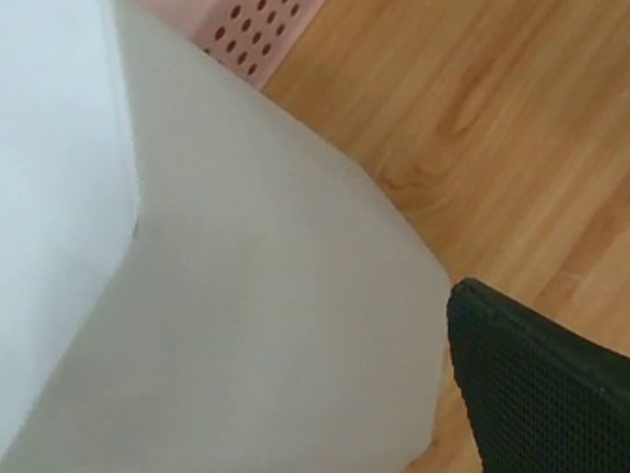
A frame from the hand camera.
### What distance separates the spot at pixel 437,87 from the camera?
46.6 cm

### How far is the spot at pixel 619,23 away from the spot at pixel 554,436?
38.6 cm

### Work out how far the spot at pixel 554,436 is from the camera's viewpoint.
11.0 cm

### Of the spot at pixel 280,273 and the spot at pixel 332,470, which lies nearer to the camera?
the spot at pixel 280,273

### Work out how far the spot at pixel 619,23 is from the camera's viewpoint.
44.6 cm

